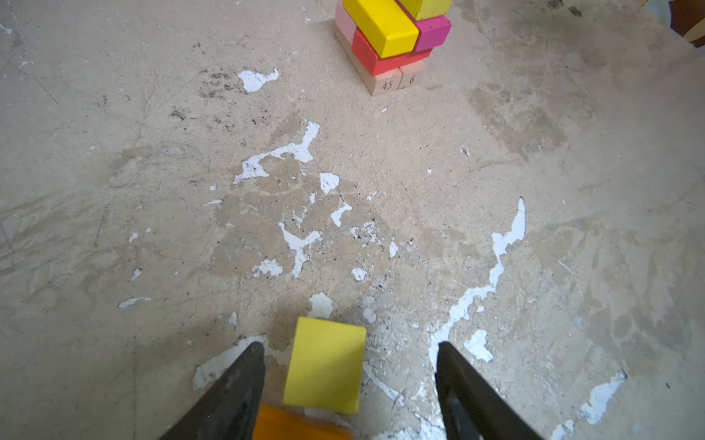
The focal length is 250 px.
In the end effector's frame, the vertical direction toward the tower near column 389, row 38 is up.
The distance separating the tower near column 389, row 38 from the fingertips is 18 centimetres.
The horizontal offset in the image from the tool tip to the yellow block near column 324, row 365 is 1 centimetre to the left.
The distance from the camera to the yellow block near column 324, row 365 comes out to 10 centimetres.
